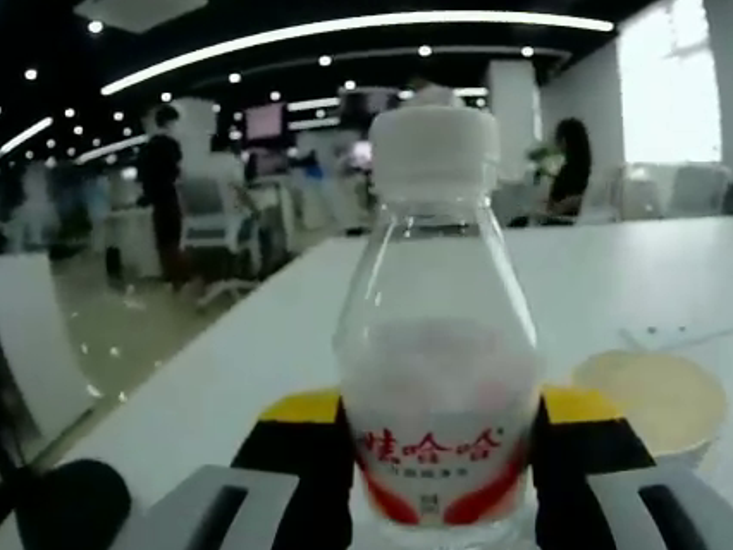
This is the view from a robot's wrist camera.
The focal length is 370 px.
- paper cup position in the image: (658, 406)
